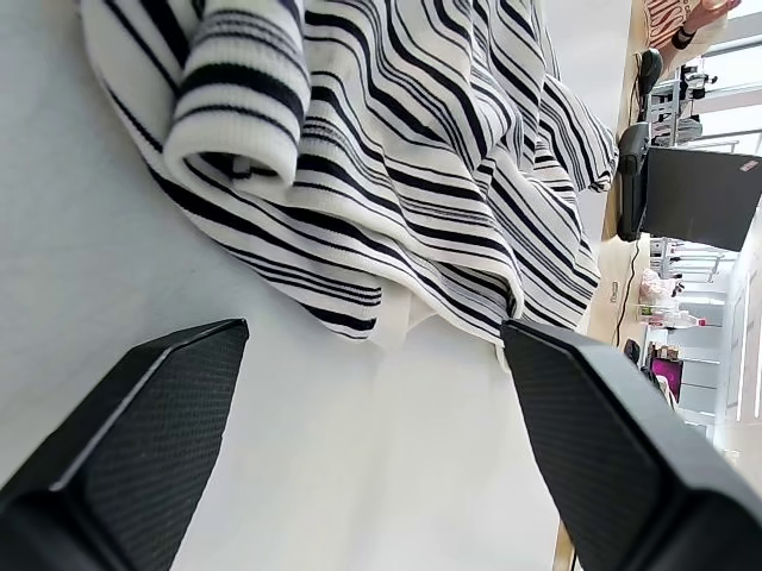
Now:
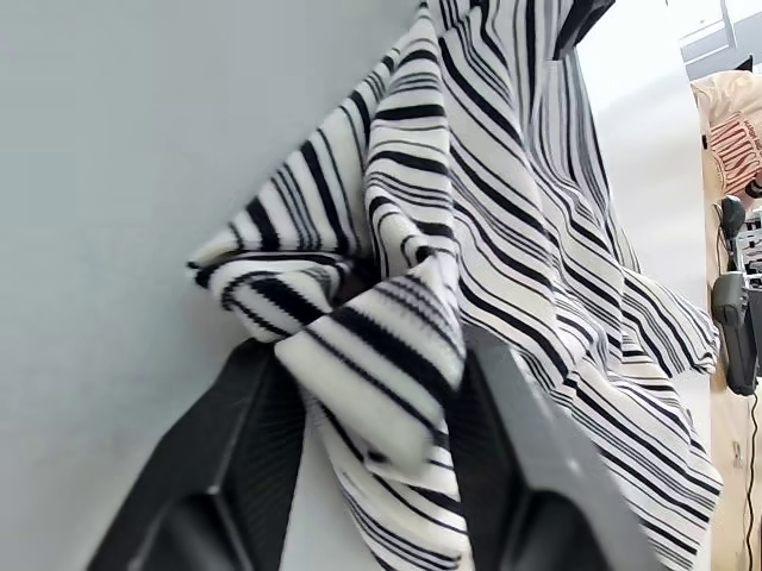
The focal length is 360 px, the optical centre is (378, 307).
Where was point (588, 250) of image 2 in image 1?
[515, 36]
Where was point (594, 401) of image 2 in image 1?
[506, 192]
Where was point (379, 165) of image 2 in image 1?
out of view
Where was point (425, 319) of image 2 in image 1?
moved
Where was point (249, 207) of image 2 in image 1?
out of view
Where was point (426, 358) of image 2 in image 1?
moved
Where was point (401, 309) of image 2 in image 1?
moved
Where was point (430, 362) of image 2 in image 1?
moved
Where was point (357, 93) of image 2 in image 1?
out of view
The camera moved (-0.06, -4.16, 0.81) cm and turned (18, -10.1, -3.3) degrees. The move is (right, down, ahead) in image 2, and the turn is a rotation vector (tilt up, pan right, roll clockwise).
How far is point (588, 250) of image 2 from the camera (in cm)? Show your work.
In image 1: (515, 36)
Lens distortion: small
With the camera's turn undone = (515, 36) rotated by (-18, 10.1, 3.3) degrees = (576, 178)
Disparity in y = 178 - 250 = -72 px
Pixels from centre = 178 - 307 = -129 px
Depth = (focal length * move down - pixels from centre * move ahead) / disparity = (360 * (-4.16) - (-129) * 0.81) / (-72) = (-1497.6 - (-104.49)) / (-72) = -1393.11 / (-72) = 19.3 cm
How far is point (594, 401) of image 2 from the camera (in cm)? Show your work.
In image 1: (506, 192)
Lens distortion: small
With the camera's turn undone = (506, 192) rotated by (-18, 10.1, 3.3) degrees = (579, 314)
Disparity in y = 314 - 401 = -87 px
Pixels from centre = 314 - 307 = 7 px
Depth = (focal length * move down - pixels from centre * move ahead) / disparity = (360 * (-4.16) - 7 * 0.81) / (-87) = (-1497.6 - 5.67) / (-87) = -1503.27 / (-87) = 17.3 cm
